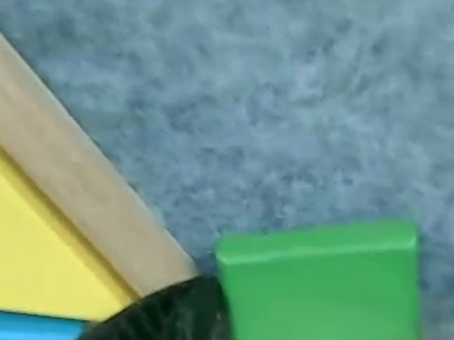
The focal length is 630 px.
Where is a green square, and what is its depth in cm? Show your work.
Location: (325, 309)
Opposite edges: (229, 319), (418, 303)
Span in the image = sqrt((418 - 229)^2 + (319 - 303)^2) = 190 px
True span: about 3.4 cm
Depth = focal length * true span / span in the image = 630 * 3.4 / 190 = 11.3 cm
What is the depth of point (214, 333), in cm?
12.8
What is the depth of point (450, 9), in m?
0.10
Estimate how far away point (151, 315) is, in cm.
10.6
